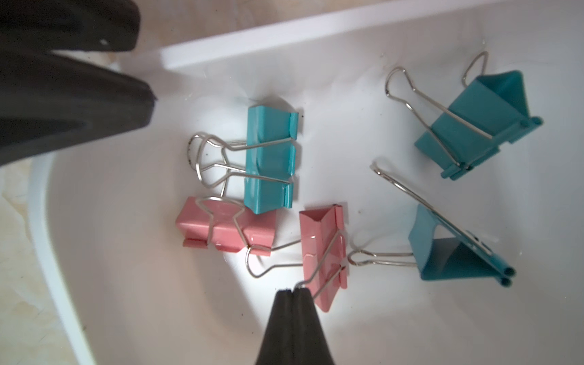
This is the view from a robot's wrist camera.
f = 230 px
The extra depth of the point at (216, 157) over the point at (58, 187) is 6.1 cm.
The distance of the point at (255, 151) from the point at (338, 193) is about 5.7 cm.
The point at (317, 263) is at a depth of 13.2 cm.
